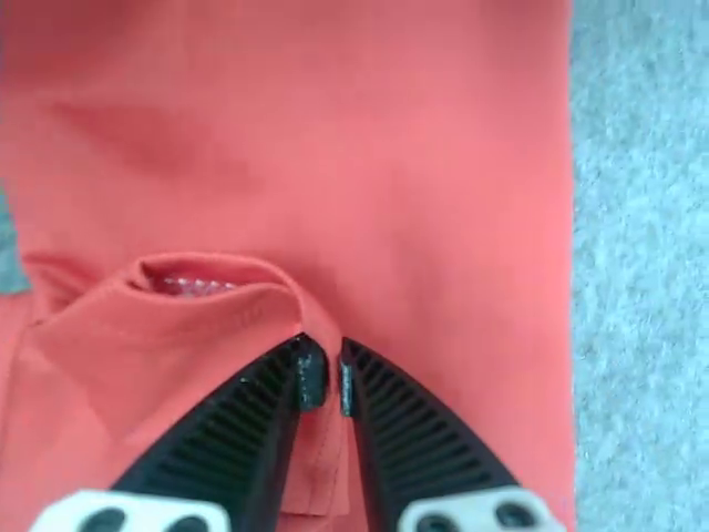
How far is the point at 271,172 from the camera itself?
0.14 m

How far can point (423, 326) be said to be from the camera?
158 millimetres

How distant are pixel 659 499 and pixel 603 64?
0.19 m

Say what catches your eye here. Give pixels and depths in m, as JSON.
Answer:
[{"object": "red shirt", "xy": [332, 133], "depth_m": 0.139}]

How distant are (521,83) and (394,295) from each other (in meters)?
0.08

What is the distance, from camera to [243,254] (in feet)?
0.45

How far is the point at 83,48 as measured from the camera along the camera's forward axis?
0.12m

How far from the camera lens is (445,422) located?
3.82 inches

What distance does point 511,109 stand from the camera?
0.509ft

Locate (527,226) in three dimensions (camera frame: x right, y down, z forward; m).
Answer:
(0.053, -0.013, 0.163)

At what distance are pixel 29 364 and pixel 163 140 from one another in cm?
6.5

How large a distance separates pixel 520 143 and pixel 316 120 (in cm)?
6.6

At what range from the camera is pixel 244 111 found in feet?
0.43

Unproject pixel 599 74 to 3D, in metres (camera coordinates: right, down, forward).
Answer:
(0.082, -0.067, 0.175)

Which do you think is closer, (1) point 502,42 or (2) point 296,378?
(2) point 296,378

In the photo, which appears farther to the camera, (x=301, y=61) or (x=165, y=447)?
(x=301, y=61)

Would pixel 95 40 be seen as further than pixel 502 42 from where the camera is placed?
No

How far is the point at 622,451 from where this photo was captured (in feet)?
0.70
